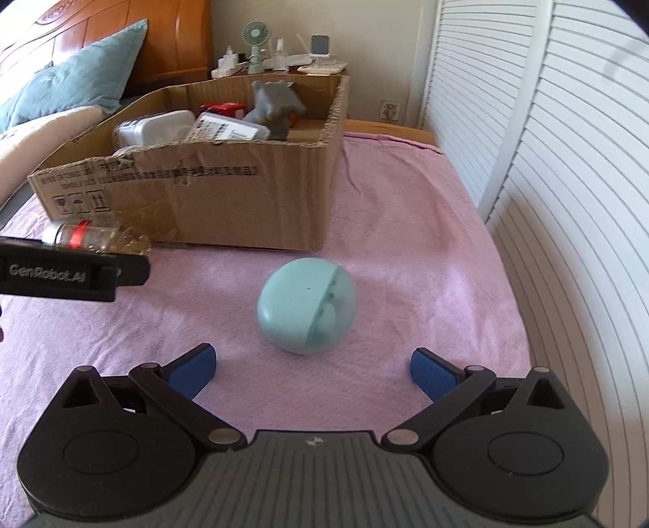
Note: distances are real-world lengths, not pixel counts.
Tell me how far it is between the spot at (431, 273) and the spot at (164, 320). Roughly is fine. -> 17 cm
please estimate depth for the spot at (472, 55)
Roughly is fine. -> 55 cm
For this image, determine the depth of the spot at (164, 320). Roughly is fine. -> 16 cm
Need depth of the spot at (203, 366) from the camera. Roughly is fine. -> 12 cm
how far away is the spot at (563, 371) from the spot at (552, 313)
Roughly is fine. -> 8 cm
